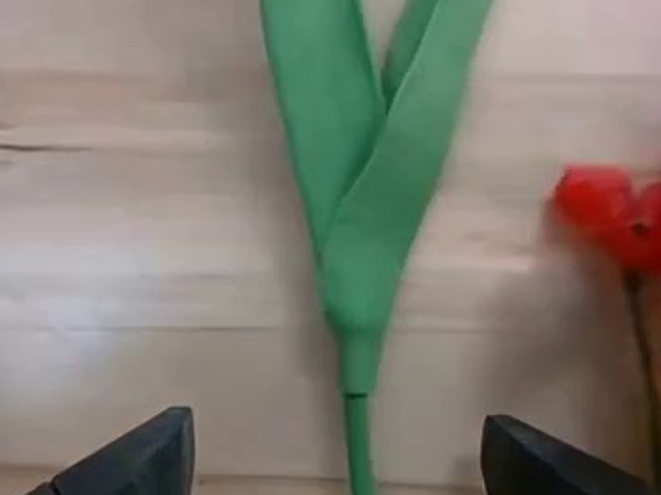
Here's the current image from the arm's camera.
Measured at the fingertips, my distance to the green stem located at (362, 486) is 1 centimetre.
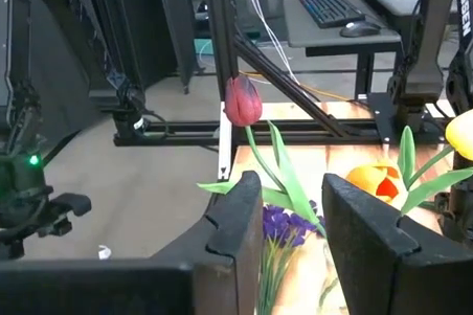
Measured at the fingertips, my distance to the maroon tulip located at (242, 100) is 20 centimetres.
